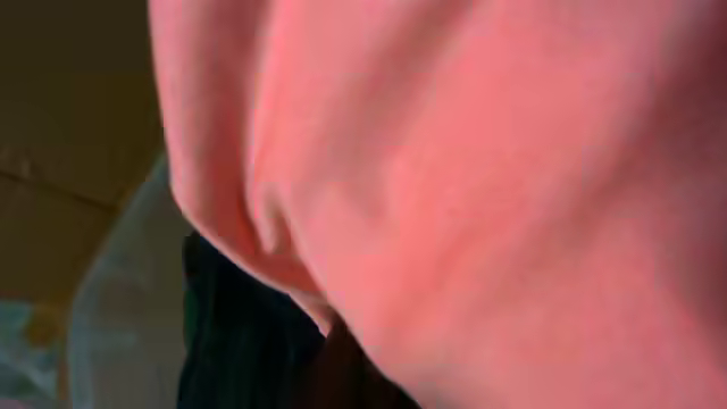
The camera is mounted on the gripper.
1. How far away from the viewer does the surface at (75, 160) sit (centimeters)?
I'd say 59.9 cm.
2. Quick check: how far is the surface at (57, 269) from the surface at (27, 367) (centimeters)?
My estimate is 23.8 cm.
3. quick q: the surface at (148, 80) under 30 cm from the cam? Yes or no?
no
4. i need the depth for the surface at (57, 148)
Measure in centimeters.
Close to 57.9 cm.
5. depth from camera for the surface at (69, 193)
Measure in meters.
0.617 m.
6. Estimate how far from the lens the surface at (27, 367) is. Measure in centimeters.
It's about 72.3 cm away.
